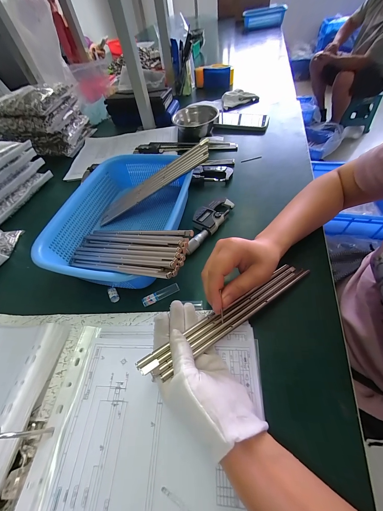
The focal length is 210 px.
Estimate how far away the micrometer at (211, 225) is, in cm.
37.7
